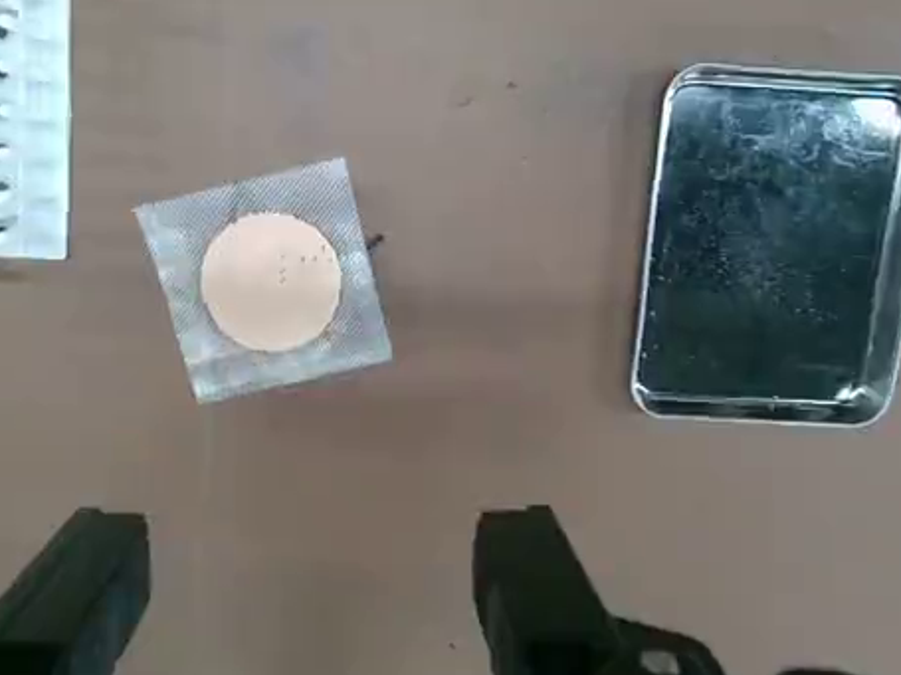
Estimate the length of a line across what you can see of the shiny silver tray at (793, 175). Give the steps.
Actual span ~ 26.3 cm
Opposite edges: (769, 419), (807, 72)
Apparent span = sqrt((807 - 769)**2 + (419 - 72)**2) = 349 px
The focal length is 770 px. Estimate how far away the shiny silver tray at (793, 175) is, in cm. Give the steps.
Depth = focal length * actual span / apparent span = 770 * 26.3 / 349 = 58.0 cm
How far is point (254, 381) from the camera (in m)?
0.465
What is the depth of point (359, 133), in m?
0.562
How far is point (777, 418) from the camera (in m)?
0.590
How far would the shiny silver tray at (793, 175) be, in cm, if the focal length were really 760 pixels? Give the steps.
Depth = focal length * actual span / apparent span = 760 * 26.3 / 349 = 57.3 cm
